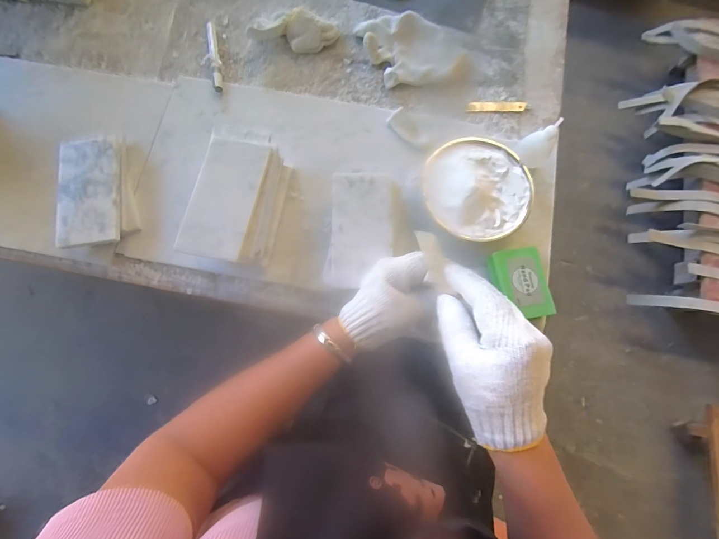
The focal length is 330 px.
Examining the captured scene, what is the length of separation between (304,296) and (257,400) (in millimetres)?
191

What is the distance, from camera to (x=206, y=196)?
0.389 metres

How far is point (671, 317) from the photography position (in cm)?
127.2

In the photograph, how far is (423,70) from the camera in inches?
20.82

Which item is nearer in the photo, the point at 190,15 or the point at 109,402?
the point at 190,15

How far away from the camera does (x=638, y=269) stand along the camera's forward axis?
1310mm

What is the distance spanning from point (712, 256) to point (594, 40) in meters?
1.117

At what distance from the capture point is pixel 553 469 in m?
0.258

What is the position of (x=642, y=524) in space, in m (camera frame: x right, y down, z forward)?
(1.093, 0.985, 1.271)

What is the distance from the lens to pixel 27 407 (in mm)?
1140

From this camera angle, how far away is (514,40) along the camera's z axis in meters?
0.560

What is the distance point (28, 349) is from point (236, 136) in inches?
49.86

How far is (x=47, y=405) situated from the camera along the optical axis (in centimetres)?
116.5

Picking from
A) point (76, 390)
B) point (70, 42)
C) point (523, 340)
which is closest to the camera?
point (523, 340)

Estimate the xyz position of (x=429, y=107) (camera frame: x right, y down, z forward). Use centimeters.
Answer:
(11.2, -26.1, 52.9)

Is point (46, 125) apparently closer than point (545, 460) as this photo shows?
No

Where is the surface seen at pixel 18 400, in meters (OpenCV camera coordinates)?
(-1.169, 0.447, 1.128)

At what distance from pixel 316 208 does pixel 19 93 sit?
49.1 cm

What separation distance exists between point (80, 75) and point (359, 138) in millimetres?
458

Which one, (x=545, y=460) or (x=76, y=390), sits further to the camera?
(x=76, y=390)

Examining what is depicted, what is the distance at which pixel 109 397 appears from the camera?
1252 millimetres

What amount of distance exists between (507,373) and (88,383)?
152.6cm

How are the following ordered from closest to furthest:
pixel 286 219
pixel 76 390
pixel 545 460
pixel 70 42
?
pixel 545 460
pixel 286 219
pixel 70 42
pixel 76 390
